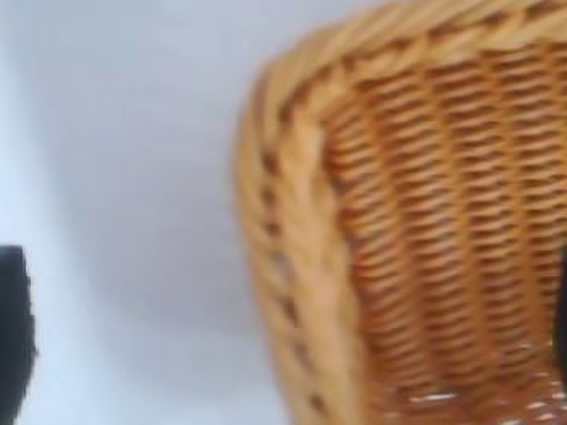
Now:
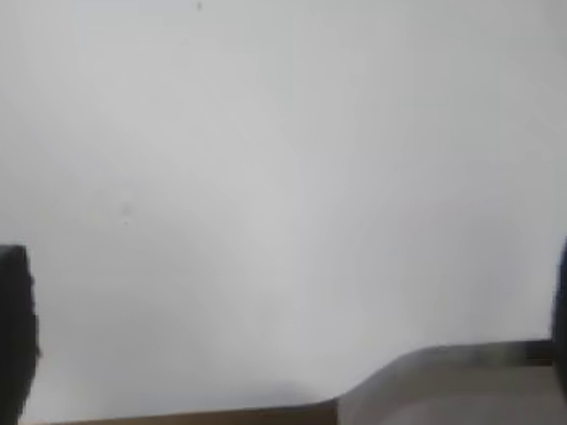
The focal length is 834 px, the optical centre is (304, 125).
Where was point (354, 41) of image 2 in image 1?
out of view
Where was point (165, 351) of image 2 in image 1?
out of view
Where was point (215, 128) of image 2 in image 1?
out of view
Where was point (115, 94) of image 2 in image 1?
out of view
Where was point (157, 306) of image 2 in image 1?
out of view
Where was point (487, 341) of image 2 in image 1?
out of view
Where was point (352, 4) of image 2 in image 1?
out of view
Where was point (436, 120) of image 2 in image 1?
out of view
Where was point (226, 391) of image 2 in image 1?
out of view
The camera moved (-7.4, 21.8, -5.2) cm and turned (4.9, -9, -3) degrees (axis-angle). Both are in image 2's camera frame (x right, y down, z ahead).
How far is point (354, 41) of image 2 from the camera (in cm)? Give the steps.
Same point in image 1: out of view, so can't triangulate
Depth by eye ≈ 34.1 cm
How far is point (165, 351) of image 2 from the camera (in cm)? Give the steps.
Same point in image 1: out of view, so can't triangulate
Depth by eye ≈ 35.5 cm
